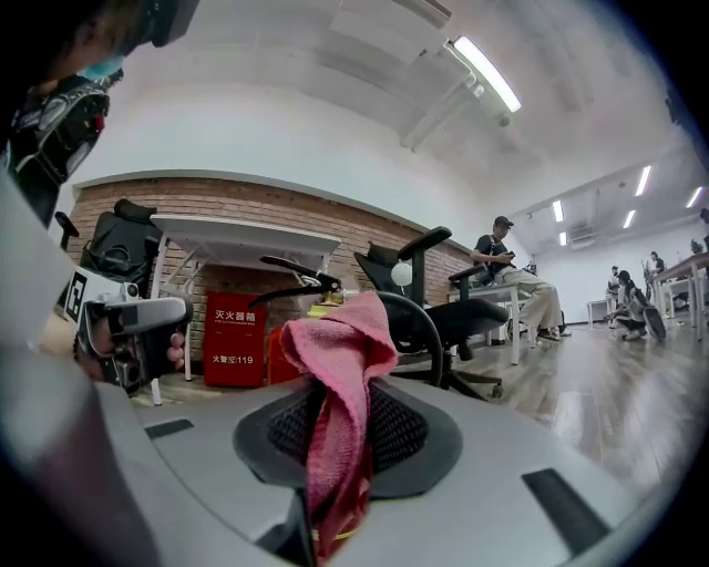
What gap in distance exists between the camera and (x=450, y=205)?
2.023m

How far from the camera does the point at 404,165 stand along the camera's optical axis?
5.848ft

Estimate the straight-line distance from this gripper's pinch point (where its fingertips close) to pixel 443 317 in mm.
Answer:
563

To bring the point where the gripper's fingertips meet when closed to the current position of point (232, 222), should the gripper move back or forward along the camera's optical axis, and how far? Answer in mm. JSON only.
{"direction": "forward", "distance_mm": 408}

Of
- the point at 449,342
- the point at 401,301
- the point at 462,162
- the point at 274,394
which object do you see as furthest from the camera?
the point at 462,162

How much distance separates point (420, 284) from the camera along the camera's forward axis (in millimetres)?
617

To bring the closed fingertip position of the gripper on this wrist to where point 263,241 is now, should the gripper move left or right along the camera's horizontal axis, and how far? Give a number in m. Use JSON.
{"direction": "left", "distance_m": 0.357}

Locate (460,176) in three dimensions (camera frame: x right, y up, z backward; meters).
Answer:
(2.020, 2.077, -2.457)

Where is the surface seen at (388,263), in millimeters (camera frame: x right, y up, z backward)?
(268, 184, -1204)

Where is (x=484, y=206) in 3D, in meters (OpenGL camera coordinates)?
(2.629, 1.616, -2.610)

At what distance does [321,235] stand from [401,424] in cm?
66.8

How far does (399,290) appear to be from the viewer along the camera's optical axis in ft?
3.357

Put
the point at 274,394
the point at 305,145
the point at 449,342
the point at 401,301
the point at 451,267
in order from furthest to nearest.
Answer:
the point at 451,267, the point at 305,145, the point at 449,342, the point at 401,301, the point at 274,394

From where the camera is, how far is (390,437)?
0.069 meters

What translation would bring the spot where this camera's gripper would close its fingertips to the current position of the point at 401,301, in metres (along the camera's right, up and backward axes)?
(0.065, 0.037, -0.083)

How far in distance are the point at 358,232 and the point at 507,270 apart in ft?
5.078

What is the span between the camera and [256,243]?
629mm

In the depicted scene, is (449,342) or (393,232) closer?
(449,342)

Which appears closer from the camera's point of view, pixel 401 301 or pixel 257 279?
pixel 401 301

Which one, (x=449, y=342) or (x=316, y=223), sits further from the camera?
(x=316, y=223)

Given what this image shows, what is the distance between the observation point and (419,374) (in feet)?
2.599

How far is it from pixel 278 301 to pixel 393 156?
2105 mm

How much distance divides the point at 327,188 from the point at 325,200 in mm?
112

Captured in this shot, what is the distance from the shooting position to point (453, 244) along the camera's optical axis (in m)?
1.912

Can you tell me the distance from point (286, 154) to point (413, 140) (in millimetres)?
1784

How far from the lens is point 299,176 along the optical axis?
3.893ft

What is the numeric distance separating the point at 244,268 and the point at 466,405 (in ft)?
4.067
